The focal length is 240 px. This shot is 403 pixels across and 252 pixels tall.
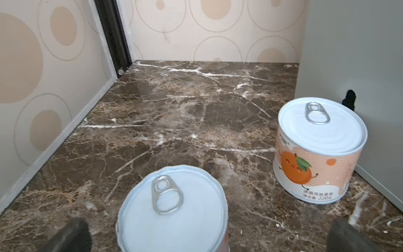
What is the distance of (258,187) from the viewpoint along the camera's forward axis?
25.1cm

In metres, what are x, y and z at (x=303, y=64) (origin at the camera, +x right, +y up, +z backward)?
(0.120, 0.068, -0.272)

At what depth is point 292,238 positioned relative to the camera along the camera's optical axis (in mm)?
213

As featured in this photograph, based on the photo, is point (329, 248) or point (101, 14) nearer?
point (329, 248)

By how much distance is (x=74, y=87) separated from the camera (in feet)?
1.396

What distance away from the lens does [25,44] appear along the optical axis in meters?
0.326

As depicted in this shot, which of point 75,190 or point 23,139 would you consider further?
point 23,139

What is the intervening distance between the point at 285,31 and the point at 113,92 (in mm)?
334

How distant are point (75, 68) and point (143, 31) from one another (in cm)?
15.5

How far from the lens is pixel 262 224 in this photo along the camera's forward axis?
224mm

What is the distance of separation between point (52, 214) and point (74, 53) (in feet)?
0.879

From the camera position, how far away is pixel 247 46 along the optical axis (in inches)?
18.58

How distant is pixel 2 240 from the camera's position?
0.781 feet

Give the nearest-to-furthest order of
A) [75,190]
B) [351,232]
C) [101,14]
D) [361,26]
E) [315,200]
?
[351,232] < [361,26] < [315,200] < [75,190] < [101,14]

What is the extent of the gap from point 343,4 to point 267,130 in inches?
6.25

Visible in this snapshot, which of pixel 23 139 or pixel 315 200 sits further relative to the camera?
pixel 23 139

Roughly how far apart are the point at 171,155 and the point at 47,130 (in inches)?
8.69

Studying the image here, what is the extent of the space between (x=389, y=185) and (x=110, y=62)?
0.506 metres

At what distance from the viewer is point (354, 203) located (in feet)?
0.750

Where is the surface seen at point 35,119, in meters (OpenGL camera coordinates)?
(-0.240, 0.011, -0.356)

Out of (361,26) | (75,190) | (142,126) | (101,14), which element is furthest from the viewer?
(101,14)

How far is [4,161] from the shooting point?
32.1cm

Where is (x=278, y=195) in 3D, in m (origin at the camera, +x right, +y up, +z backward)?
(0.076, -0.062, -0.242)
